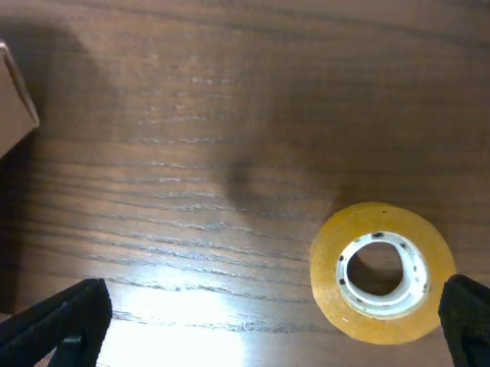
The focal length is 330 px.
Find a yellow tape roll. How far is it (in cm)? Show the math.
Pixel: (389, 319)
Endpoints: (359, 338), (399, 208)
Apparent span = sqrt((399 - 359)**2 + (338 - 208)**2) = 136 px
Physical span ~ 5.4 cm
Depth = focal length * physical span / apparent span = 330 * 5.4 / 136 = 13.1 cm
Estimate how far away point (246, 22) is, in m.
0.150
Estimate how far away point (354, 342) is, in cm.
15.0
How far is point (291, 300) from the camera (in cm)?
15.2
